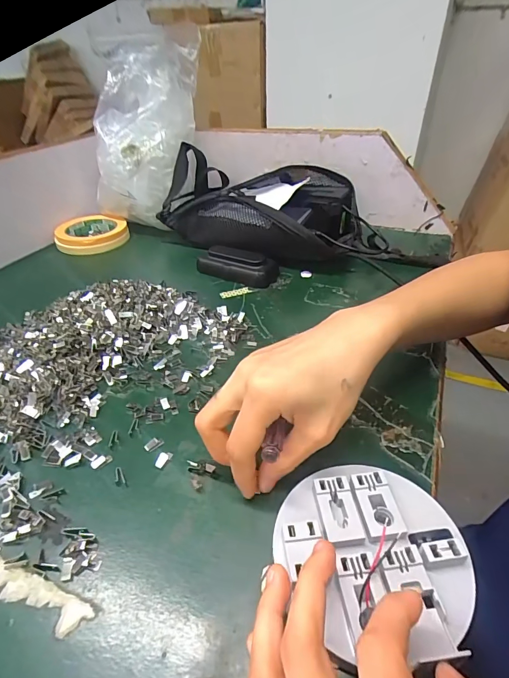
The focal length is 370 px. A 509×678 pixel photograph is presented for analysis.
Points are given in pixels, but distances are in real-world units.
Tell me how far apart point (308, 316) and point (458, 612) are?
279mm

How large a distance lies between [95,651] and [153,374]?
19.9 centimetres

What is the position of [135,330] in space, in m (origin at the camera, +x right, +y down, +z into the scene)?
(-0.120, -0.008, 0.378)

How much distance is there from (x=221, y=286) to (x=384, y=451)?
282 mm

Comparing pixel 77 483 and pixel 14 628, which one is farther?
pixel 77 483

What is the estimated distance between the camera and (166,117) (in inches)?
21.49

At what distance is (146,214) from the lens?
0.576 metres

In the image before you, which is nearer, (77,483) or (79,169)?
(77,483)

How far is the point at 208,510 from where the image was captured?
239 millimetres

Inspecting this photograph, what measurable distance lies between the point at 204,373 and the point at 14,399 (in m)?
0.158

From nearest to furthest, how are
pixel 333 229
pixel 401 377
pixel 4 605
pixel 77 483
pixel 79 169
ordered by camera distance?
pixel 4 605
pixel 77 483
pixel 401 377
pixel 333 229
pixel 79 169

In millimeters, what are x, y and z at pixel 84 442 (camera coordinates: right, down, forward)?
(-129, 78, 283)

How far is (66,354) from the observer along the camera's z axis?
0.344 metres

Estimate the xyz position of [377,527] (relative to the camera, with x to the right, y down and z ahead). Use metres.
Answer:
(0.068, 0.105, 0.207)

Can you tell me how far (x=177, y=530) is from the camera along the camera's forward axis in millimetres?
230

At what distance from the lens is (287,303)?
42.8cm

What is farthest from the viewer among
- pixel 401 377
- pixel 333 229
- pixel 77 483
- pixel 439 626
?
pixel 333 229

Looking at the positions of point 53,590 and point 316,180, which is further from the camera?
point 316,180

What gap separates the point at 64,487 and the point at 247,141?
524 millimetres

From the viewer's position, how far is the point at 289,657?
0.446 feet

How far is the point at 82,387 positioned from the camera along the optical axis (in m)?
0.326

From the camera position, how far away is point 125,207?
1.917 ft

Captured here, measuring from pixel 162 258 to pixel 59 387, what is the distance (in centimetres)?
30.4
